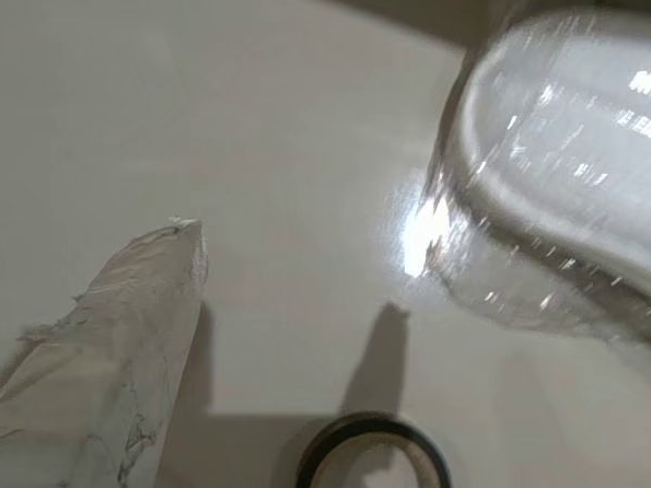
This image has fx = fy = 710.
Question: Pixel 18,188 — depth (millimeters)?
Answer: 287 mm

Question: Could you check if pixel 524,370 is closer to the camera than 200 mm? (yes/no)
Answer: no

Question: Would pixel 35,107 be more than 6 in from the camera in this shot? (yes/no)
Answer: yes

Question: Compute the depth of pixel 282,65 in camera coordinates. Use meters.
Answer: 0.293 m

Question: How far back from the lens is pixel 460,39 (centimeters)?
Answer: 29.5 cm

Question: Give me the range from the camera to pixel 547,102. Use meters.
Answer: 0.259 m

